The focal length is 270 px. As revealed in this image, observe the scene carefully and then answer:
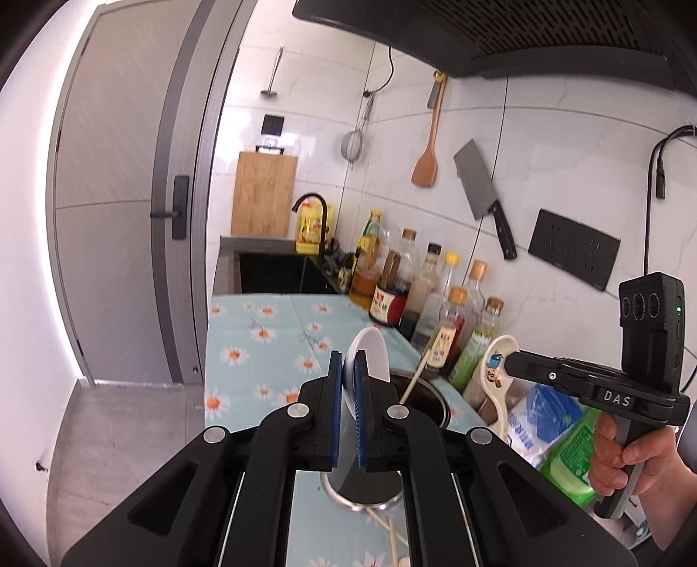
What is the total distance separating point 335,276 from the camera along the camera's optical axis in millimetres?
981

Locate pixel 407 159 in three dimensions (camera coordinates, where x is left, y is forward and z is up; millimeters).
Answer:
(-177, 749, 407)

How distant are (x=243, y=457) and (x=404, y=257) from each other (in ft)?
2.067

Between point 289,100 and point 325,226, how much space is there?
57.9 centimetres

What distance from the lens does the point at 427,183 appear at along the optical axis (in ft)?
2.171

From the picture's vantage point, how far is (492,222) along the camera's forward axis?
1.624 ft

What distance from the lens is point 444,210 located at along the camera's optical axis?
62.2cm

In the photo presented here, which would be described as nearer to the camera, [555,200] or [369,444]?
[369,444]

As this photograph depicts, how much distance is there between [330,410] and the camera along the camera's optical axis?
82 mm

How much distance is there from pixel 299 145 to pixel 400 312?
0.829 meters

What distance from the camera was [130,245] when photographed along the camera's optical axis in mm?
897

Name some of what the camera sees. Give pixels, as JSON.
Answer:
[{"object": "plain white spoon", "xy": [368, 360]}]

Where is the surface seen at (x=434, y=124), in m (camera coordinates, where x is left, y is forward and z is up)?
(-0.233, 0.611, 0.461)

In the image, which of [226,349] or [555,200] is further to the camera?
[226,349]

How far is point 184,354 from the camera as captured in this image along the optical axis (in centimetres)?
122.7

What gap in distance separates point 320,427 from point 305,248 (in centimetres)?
112.4

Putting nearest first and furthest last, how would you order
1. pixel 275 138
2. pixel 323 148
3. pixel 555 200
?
pixel 555 200, pixel 275 138, pixel 323 148

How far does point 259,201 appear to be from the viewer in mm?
1040
